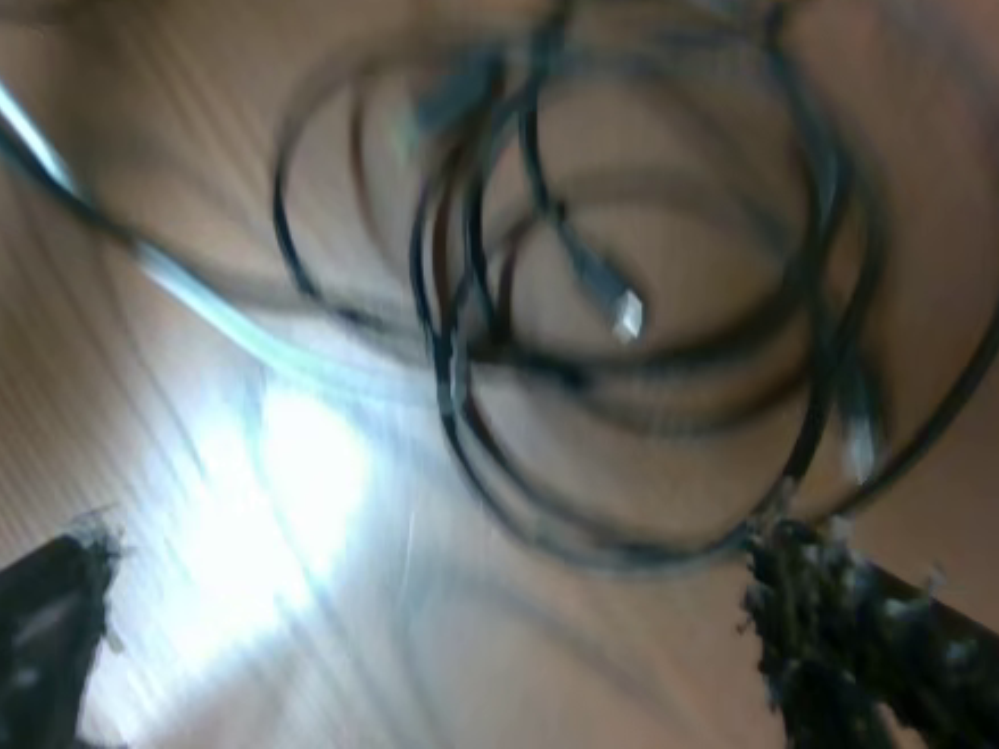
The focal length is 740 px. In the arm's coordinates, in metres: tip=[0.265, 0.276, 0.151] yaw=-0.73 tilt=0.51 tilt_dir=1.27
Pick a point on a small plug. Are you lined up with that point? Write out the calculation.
Small plug: at (624, 319)
Going straight down, the gripper lands at: (521, 453)
Gap right in the picture ≈ 0.034 m
Gap up in the picture ≈ 0.046 m
Picture right, in the arm's axes = (cos(yaw), sin(yaw)) = (cos(-0.73), sin(-0.73)) = (0.745, -0.667)
Picture up, in the arm's axes = (-sin(yaw), cos(yaw)) = (0.667, 0.745)
Move = gap right · picture right + gap up · picture up = 0.034 · (0.745, -0.667) + 0.046 · (0.667, 0.745) = (0.056, 0.012) m
Goal = tip + move = (0.265, 0.276) + (0.056, 0.012) = (0.321, 0.288) m
Distance to move = √(0.056² + 0.012²) = 0.057 m
Lined up (within 0.02 m)? 0.057 ≥ 0.02, so no
